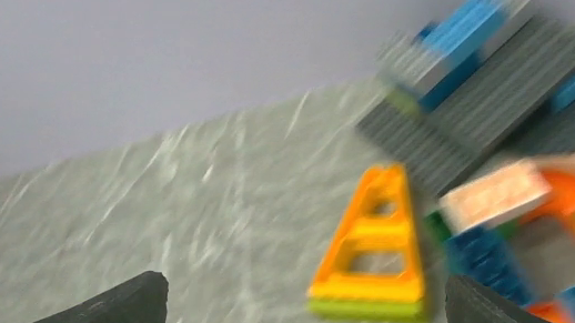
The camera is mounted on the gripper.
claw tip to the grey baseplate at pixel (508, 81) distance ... 33 cm
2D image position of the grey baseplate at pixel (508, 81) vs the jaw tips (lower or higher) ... higher
